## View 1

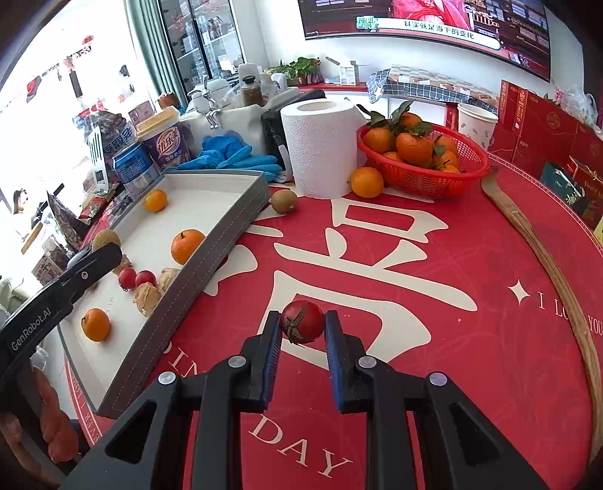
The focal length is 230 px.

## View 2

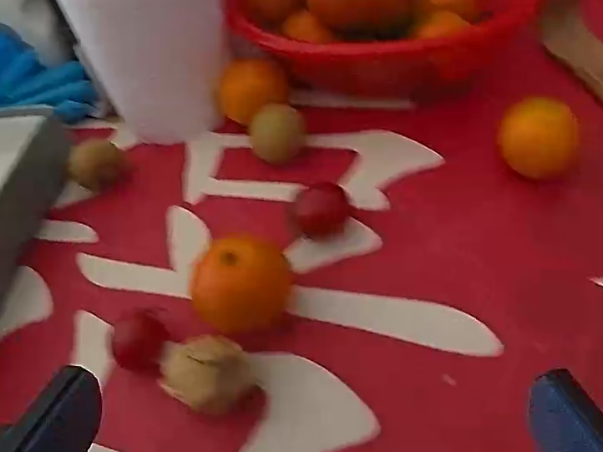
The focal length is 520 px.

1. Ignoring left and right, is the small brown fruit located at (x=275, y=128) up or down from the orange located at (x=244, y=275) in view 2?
up
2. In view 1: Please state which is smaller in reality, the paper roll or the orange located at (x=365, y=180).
orange
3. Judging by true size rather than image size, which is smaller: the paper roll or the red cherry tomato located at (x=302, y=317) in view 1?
red cherry tomato
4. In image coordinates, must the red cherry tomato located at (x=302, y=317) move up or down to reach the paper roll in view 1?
up
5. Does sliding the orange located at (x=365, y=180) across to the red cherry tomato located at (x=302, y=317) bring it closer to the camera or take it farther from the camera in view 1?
closer
